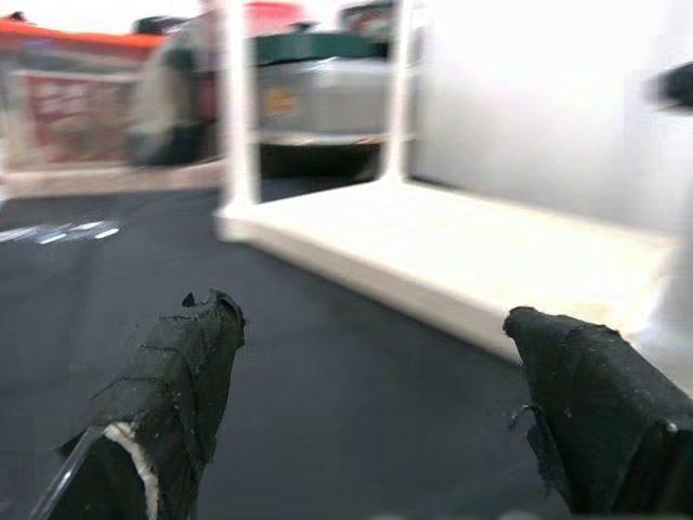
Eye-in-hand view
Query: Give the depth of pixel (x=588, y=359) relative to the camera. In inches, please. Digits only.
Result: 2.9
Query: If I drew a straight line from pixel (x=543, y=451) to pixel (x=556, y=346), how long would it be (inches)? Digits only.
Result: 0.8
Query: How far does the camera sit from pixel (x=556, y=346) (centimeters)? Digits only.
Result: 8.5
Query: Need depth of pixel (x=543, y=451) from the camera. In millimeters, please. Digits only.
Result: 86
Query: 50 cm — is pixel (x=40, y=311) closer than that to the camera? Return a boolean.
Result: true
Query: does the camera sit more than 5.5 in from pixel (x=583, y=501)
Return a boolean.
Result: false
